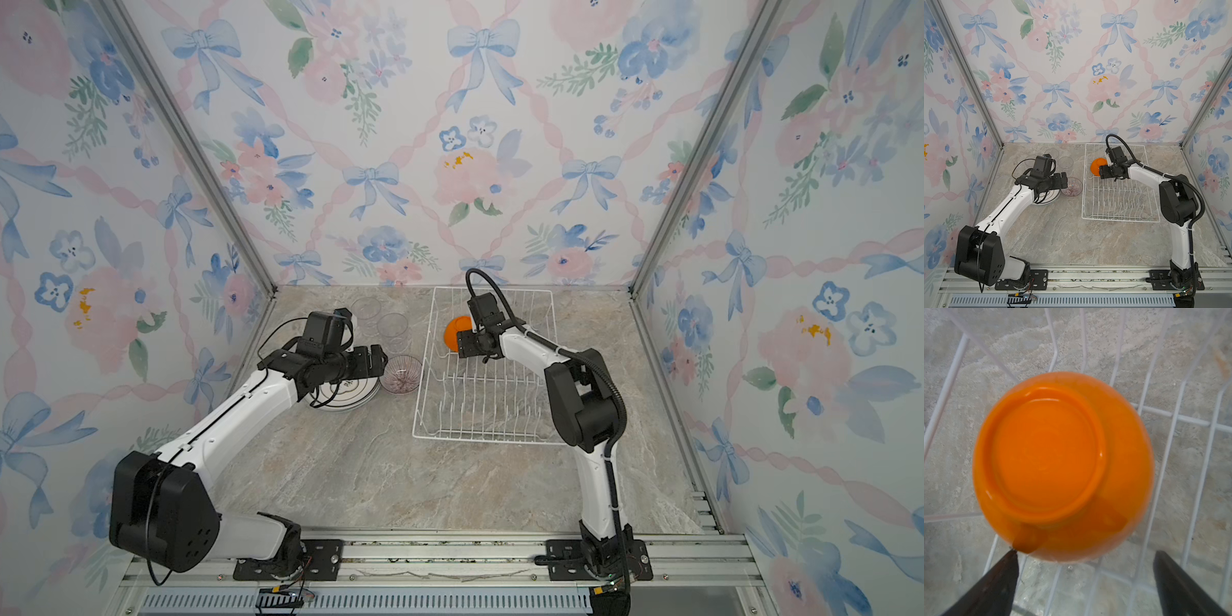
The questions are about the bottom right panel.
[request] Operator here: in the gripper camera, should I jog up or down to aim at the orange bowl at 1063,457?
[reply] up
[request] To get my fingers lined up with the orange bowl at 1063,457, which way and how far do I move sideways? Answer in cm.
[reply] left 0.8
